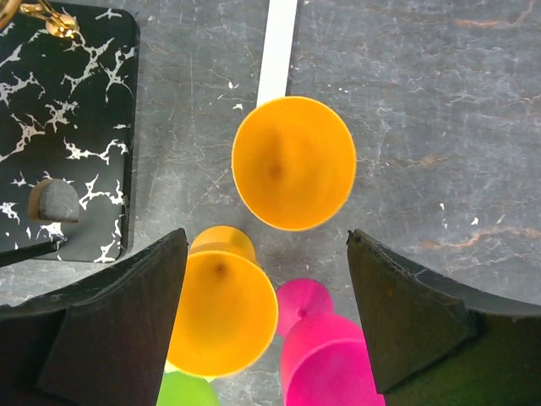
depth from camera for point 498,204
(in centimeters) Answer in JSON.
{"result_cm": 40.2}
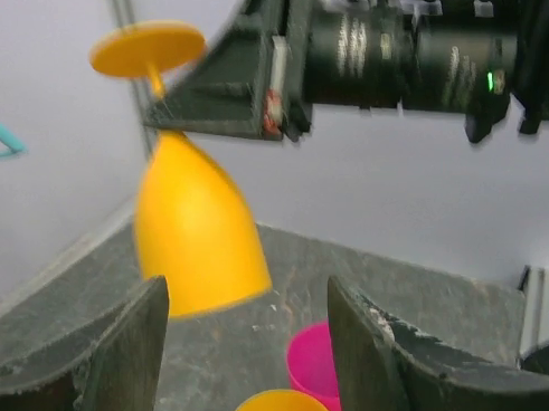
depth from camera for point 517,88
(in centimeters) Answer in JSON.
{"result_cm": 23.2}
